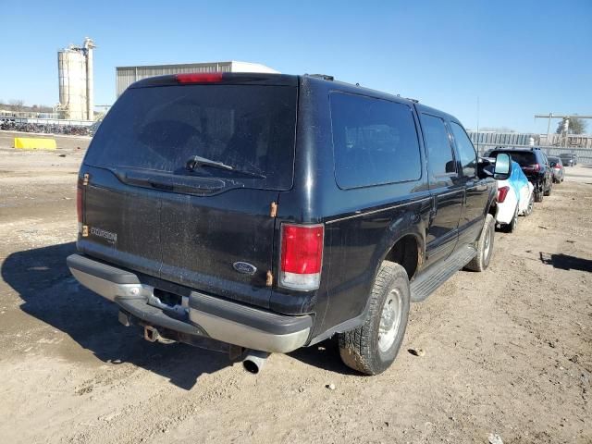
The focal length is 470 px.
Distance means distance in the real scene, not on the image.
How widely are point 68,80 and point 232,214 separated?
86.5 metres

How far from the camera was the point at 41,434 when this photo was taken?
274 cm

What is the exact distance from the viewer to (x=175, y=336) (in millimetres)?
2938

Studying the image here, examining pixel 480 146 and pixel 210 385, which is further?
pixel 480 146

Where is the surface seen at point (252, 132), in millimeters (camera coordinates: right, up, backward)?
(-256, 519, -2738)

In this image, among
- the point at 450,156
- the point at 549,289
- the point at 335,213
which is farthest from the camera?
the point at 549,289

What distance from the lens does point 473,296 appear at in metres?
5.64

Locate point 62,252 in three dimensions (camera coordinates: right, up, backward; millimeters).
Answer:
(-3097, -411, -6242)

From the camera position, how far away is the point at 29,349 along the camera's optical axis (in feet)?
12.2

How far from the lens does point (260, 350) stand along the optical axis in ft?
8.64

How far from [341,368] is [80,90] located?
8634 centimetres

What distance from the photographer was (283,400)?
3.24m

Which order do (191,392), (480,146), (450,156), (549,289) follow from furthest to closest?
(480,146) > (549,289) > (450,156) > (191,392)

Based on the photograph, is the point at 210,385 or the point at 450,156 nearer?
the point at 210,385

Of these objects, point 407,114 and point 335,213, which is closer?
point 335,213

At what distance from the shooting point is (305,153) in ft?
8.47

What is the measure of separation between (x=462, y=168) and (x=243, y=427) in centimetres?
354

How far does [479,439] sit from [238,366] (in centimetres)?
177

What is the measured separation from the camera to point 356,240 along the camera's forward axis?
9.46ft

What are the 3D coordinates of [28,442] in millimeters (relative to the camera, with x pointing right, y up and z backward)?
(-1520, -1252, -2672)

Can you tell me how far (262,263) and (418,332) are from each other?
2.50 m

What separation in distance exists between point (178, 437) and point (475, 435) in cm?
183

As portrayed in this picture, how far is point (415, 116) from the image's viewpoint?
411 centimetres
